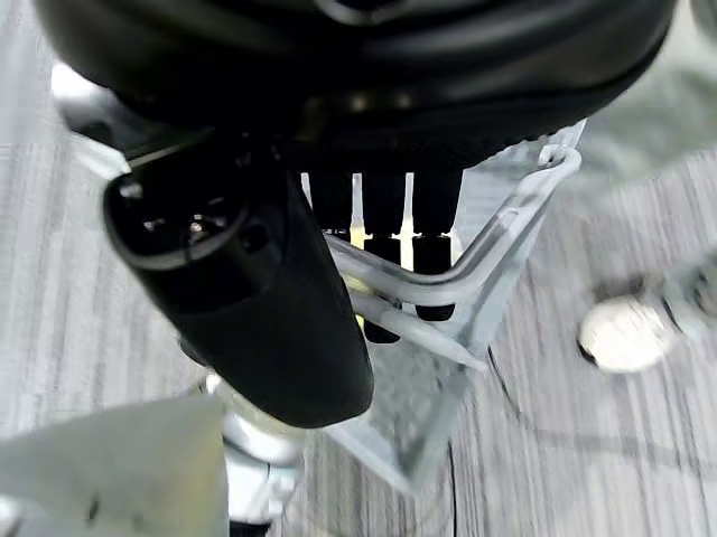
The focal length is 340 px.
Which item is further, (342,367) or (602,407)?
(602,407)

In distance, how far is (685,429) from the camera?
576mm

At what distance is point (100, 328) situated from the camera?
22.43 inches

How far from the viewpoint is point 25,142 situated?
2.039 ft

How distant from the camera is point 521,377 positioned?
58.2 cm

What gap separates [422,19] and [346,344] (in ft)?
0.174

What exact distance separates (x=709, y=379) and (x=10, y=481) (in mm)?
900

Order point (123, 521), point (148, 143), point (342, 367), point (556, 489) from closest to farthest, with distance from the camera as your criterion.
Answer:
point (148, 143), point (342, 367), point (123, 521), point (556, 489)

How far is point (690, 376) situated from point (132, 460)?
0.837 meters

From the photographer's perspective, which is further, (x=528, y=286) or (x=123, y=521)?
(x=528, y=286)

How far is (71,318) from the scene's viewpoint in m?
0.569

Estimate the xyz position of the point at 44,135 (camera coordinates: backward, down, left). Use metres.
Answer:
(-0.627, -0.273, 0.595)

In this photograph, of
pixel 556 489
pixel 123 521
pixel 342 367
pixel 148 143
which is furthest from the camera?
pixel 556 489

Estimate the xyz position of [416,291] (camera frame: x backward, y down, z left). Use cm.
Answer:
(-11.0, 0.4, -1.9)

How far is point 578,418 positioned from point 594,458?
0.066 metres

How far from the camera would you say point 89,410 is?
54.3 centimetres

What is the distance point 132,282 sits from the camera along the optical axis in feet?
1.932

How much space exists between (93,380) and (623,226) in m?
0.996

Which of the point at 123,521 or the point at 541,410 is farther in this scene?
the point at 541,410

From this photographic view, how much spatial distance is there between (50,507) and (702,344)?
888 mm

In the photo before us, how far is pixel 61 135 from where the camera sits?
62.9 centimetres

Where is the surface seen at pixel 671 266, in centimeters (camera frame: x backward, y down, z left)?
(-63.8, -2.5, -60.1)

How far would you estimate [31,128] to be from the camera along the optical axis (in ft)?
2.060
